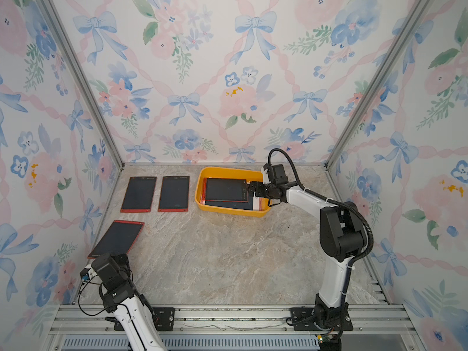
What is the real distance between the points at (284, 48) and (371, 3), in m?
0.283
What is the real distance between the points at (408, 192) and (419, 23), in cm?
56.2
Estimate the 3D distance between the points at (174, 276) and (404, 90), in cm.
109.7
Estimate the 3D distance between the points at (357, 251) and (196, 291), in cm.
55.2
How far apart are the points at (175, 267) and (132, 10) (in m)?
0.930
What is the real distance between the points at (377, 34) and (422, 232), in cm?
69.9
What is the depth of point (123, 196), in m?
1.089
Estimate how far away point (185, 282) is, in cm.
83.7
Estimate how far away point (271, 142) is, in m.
1.158
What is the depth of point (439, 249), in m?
0.657
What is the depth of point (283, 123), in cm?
106.3
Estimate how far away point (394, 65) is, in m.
0.822
